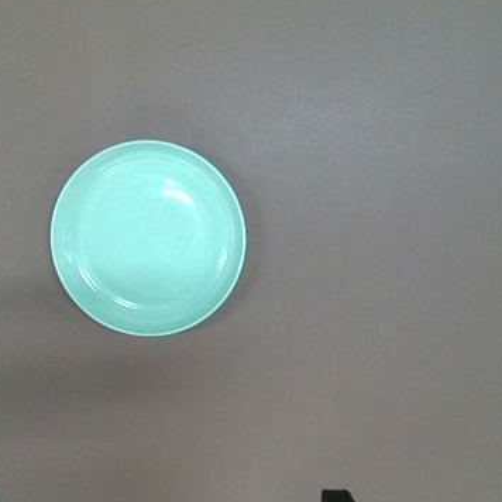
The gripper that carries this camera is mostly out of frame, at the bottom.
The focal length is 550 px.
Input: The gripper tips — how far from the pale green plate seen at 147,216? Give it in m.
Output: 0.434
